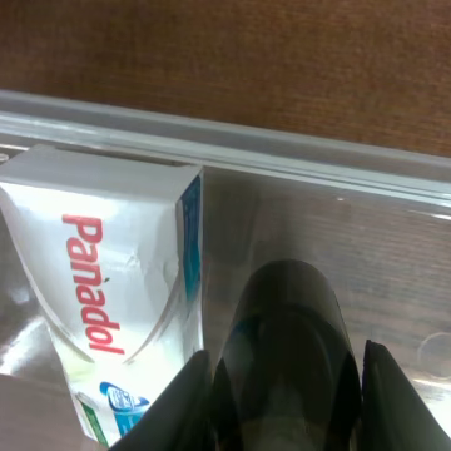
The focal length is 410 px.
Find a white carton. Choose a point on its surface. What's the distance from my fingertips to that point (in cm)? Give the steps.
Where the fingertips would meet: pixel (266, 373), depth: about 9.5 cm
White carton: pixel (102, 213), depth: about 9.9 cm
Forward = object depth - fingertip depth = 9.9 - 9.5 = 0.4 cm
Right of the fingertips: about -4.0 cm
Down from the fingertips: about -3.7 cm
Distance = sqrt(forward^2 + right^2 + down^2) = sqrt(0.4^2 + (-4.0)^2 + (-3.7)^2) = 5.5 cm
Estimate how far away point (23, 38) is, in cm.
17.8
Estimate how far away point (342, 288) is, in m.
0.172
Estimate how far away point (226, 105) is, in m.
0.170
